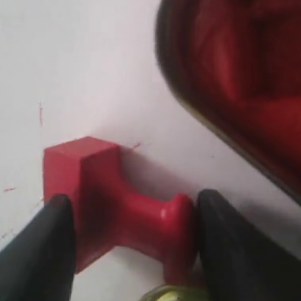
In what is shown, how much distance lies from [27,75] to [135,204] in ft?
0.249

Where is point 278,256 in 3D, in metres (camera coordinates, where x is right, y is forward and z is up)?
(0.025, 0.079, -0.020)

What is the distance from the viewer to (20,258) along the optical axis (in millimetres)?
86

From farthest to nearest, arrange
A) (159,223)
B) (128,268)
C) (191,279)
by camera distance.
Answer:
(128,268)
(191,279)
(159,223)

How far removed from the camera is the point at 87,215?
11.6cm

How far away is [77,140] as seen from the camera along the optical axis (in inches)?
5.39

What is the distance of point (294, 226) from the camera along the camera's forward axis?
12.3cm

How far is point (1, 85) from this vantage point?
0.160m

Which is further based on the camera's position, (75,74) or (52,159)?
(75,74)

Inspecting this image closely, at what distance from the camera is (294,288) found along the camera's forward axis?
0.067 meters

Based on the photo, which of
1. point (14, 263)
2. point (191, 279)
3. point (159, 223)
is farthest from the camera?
point (191, 279)

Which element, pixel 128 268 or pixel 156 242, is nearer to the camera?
pixel 156 242

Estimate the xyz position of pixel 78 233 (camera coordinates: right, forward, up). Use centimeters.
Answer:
(-2.1, 11.5, -2.4)

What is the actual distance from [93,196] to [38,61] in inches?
2.56

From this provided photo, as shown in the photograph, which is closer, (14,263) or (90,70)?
(14,263)

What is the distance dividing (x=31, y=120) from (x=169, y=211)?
0.079 meters

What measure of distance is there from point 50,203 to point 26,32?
75 mm

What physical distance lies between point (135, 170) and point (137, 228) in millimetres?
32

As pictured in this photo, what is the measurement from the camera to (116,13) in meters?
0.132

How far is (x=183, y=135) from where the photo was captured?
13.2cm

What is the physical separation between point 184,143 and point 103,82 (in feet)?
0.121

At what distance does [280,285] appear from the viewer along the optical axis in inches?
2.71

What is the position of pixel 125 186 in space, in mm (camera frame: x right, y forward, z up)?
(-8, 120, -11)
